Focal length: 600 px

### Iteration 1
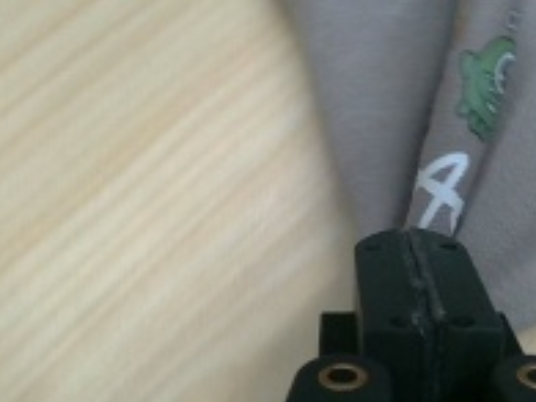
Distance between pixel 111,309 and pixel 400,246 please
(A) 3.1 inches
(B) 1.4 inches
A


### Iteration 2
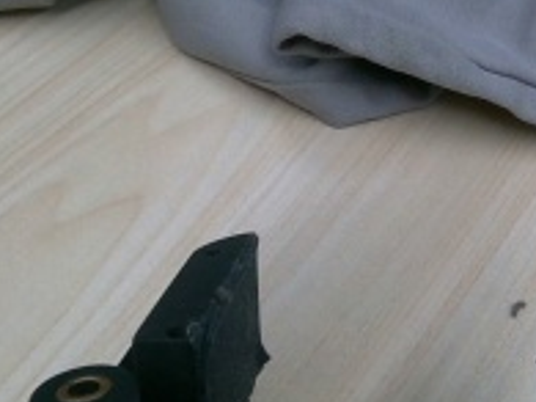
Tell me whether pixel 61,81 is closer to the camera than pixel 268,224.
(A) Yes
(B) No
B

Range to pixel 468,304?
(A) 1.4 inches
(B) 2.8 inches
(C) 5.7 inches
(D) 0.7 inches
C

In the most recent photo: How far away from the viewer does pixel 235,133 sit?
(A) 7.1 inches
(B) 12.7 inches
A

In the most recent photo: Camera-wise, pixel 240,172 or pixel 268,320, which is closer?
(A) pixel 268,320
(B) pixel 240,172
A

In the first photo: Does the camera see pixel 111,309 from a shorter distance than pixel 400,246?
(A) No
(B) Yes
A

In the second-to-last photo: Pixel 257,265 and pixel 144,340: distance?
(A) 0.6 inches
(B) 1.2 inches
B

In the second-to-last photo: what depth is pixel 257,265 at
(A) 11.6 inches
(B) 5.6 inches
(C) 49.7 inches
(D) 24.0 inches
B

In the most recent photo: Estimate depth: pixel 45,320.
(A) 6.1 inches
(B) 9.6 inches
A

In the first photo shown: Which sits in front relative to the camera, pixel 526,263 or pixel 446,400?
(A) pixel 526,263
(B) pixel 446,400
B

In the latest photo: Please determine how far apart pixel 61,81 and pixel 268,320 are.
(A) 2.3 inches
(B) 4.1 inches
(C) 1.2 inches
B

